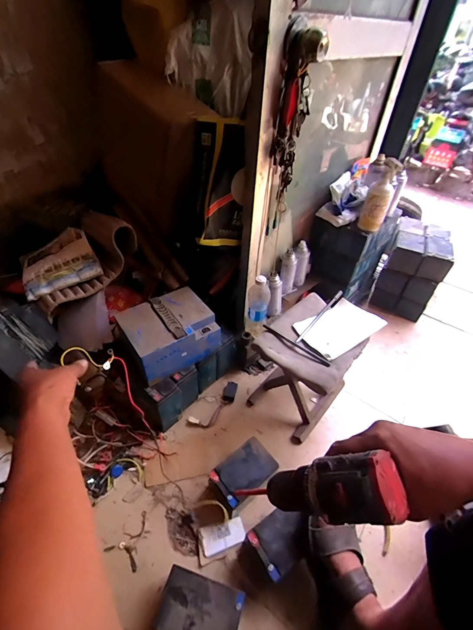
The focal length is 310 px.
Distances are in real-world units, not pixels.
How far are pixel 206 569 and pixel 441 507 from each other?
0.608 metres

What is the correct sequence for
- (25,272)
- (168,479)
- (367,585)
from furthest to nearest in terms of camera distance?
(25,272)
(168,479)
(367,585)

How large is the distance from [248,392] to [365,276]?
744mm

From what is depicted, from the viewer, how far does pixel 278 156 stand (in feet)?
2.395

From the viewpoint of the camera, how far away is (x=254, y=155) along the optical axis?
2.326 ft

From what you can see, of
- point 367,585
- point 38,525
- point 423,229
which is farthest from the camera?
point 423,229

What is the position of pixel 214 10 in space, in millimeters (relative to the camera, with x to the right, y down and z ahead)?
(-59, -804, 806)

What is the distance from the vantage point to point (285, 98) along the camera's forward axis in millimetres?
652

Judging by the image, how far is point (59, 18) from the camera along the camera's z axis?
962mm

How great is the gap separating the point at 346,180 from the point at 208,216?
0.594 m

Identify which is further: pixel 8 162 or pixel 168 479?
pixel 8 162

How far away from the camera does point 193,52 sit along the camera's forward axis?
82.3 cm

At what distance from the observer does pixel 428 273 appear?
1229 mm

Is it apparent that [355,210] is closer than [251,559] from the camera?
No

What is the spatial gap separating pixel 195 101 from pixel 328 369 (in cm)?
82.8

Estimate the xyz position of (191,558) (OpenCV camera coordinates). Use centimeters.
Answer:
(-10.3, 55.5, 69.4)

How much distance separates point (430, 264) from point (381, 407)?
2.024 feet

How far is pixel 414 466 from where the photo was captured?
28.9 cm

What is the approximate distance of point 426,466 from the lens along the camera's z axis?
287 mm

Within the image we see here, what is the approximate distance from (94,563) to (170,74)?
1.047 m

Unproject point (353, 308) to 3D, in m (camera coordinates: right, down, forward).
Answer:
(0.342, -0.020, 0.894)

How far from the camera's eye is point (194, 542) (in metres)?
0.721
